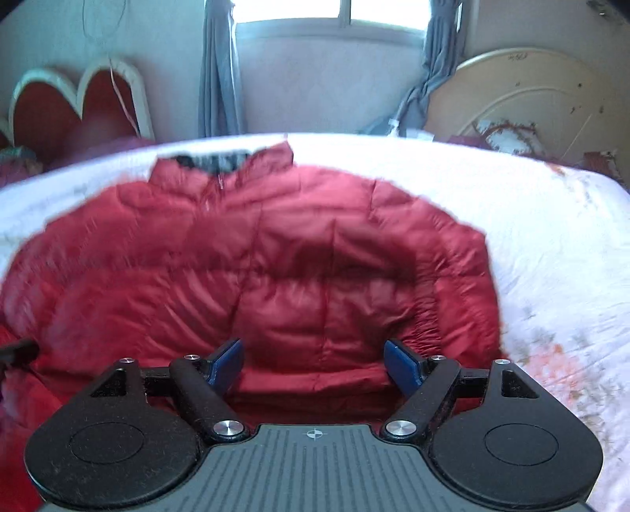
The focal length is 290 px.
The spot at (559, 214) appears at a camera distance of 30.9 cm.
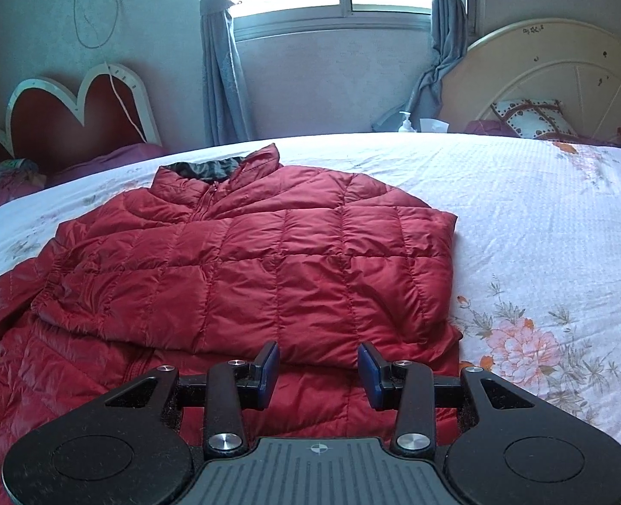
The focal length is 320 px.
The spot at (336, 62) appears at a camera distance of 113.1 cm.
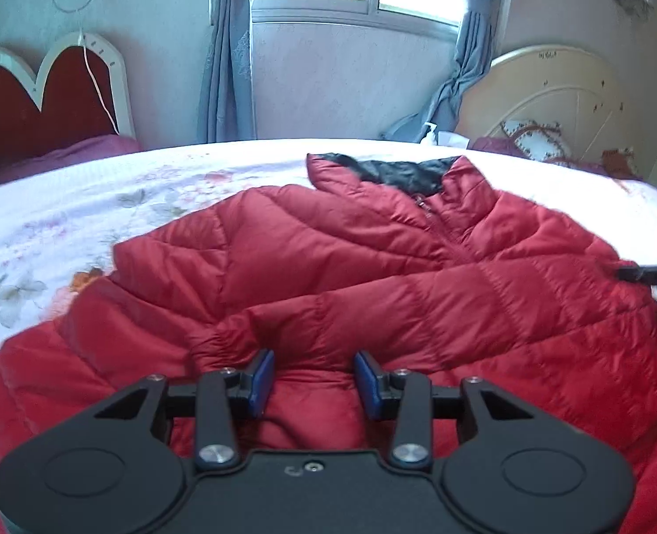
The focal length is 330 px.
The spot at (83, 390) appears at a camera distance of 10.7 cm.
